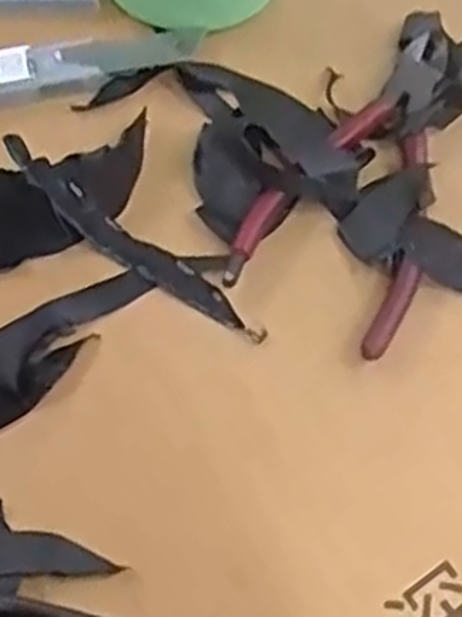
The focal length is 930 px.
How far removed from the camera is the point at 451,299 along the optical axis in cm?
34.6

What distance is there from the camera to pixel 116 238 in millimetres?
359

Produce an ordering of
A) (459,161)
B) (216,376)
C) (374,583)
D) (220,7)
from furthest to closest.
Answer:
(220,7)
(459,161)
(216,376)
(374,583)

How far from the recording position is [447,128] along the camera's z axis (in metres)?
0.380

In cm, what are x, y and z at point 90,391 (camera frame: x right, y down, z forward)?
(-4.9, 2.9, 32.9)

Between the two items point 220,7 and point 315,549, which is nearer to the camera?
point 315,549

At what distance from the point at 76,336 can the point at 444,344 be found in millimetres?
133

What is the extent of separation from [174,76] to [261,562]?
0.209 metres

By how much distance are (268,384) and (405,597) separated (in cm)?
8.5

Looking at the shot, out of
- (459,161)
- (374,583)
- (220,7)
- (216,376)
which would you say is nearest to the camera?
(374,583)

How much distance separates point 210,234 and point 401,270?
0.256 feet

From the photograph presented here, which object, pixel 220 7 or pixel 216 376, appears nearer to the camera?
pixel 216 376

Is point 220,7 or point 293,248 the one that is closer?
point 293,248

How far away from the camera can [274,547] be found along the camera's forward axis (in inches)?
11.83

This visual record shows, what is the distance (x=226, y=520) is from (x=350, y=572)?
43 millimetres

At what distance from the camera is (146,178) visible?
375 mm

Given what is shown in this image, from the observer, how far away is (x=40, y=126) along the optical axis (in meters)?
0.389

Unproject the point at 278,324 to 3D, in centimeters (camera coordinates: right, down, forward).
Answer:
(1.8, 0.6, 34.2)

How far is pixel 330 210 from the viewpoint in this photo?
0.365 metres

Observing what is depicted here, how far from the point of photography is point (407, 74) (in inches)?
15.45

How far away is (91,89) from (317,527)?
0.205 m

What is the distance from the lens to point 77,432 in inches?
12.60

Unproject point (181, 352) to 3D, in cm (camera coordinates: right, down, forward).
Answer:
(-1.8, 1.6, 33.6)
